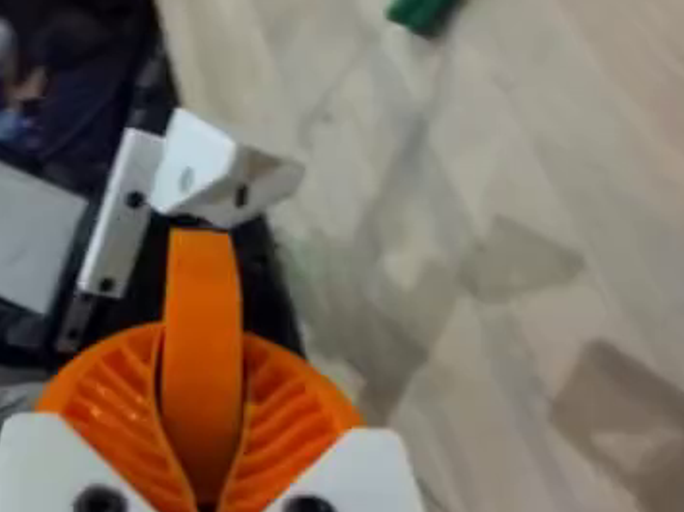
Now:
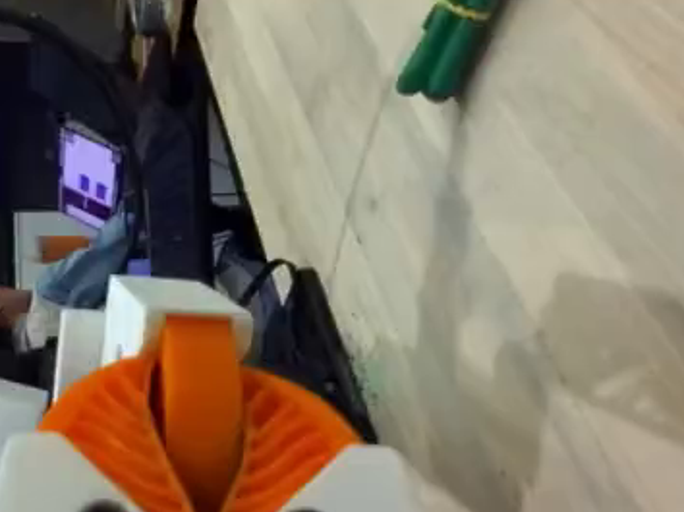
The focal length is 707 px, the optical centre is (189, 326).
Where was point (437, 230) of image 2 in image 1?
[386, 139]
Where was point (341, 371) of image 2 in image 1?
[268, 256]
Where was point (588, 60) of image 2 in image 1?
[541, 15]
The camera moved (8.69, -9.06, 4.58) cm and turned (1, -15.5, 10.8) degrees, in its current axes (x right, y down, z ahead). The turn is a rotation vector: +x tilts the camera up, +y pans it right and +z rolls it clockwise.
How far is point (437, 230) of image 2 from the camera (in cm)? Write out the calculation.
Match in image 1: (386, 139)
Lens distortion: small
With the camera's turn undone = (386, 139) rotated by (-1, 15.5, -10.8) degrees = (568, 75)
Parallax in y = 75 - 230 = -155 px
Pixels from centre = 75 - 326 = -251 px
Depth = (focal length * move down - pixels from centre * move ahead) / parallax = (707 * (-9.06) - (-251) * 4.58) / (-155) = (-6405.42 - (-1149.58)) / (-155) = -5255.84 / (-155) = 33.9 cm
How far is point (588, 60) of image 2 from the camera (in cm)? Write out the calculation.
Match in image 1: (541, 15)
Lens distortion: small
With the camera's turn undone = (541, 15) rotated by (-1, 15.5, -10.8) degrees = (736, -117)
Parallax in y = -117 - 60 = -177 px
Pixels from centre = -117 - 326 = -443 px
Depth = (focal length * move down - pixels from centre * move ahead) / parallax = (707 * (-9.06) - (-443) * 4.58) / (-177) = (-6405.42 - (-2028.94)) / (-177) = -4376.48 / (-177) = 24.7 cm
